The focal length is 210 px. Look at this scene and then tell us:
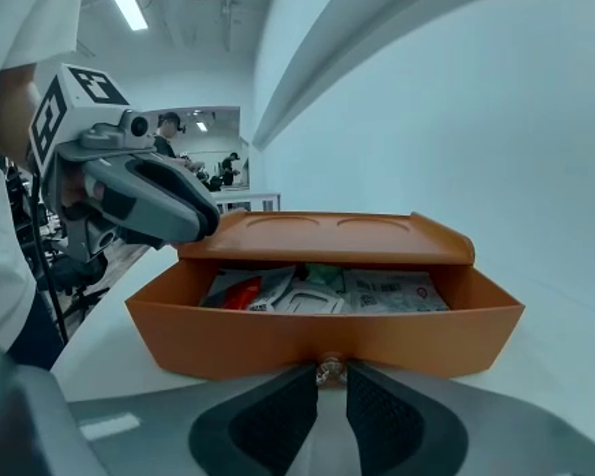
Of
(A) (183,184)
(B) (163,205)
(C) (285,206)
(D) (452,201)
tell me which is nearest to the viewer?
(B) (163,205)

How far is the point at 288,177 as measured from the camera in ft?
5.89

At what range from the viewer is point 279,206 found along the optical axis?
223.1 centimetres

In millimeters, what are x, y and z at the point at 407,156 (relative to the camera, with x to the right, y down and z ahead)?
(282, -225, 482)

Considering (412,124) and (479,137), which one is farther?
(412,124)

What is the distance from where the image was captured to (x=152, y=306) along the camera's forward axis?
12.9 centimetres

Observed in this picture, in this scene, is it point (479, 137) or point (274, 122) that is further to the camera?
point (274, 122)

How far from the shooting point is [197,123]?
504.8 centimetres

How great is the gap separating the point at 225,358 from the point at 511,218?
1.467 ft

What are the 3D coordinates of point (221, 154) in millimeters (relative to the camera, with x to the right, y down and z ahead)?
(-2065, -2234, 5423)

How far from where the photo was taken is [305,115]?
1.25m

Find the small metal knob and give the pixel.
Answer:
[330,370]

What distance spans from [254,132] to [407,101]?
2.53 m

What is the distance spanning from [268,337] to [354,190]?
2.397 feet

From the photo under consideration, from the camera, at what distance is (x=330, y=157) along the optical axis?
0.94 m

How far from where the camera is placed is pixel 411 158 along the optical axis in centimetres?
46.9

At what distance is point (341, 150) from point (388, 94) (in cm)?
32.5

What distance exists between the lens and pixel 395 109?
50.3 cm
